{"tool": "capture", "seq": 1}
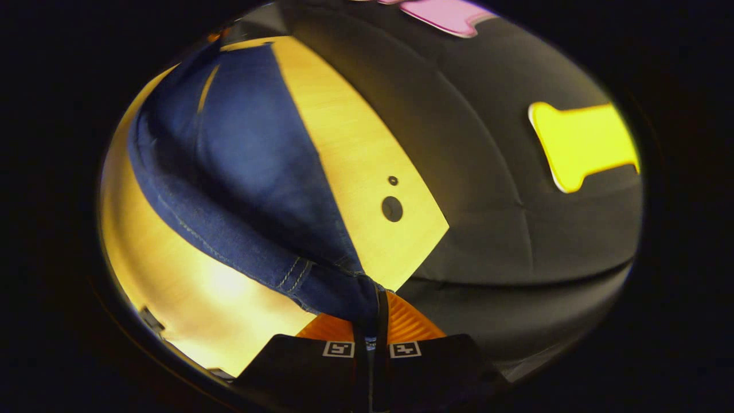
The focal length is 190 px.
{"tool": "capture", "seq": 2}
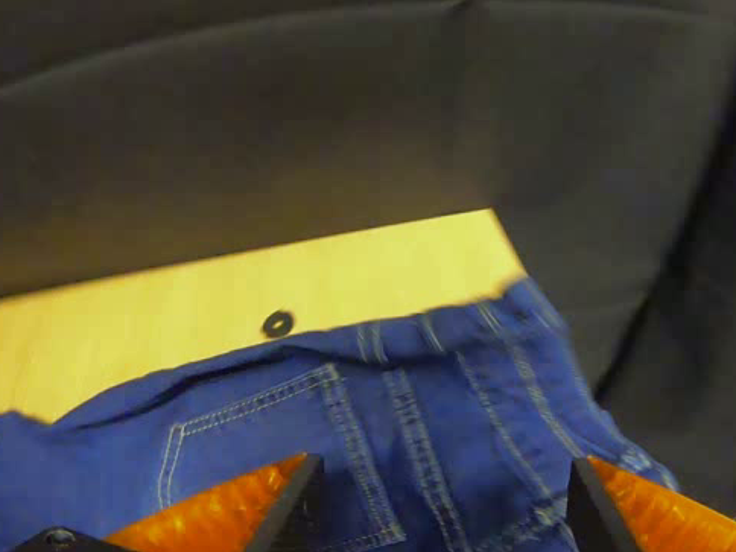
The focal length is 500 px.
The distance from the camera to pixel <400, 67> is 10.6 inches.
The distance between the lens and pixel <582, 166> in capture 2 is 14.2 inches.
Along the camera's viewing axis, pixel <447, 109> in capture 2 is 11.8 inches out.
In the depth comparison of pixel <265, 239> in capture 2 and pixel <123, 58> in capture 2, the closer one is pixel <123, 58> in capture 2.
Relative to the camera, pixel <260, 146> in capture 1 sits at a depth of 9.0 inches.
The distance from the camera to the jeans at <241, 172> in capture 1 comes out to 8.1 inches.
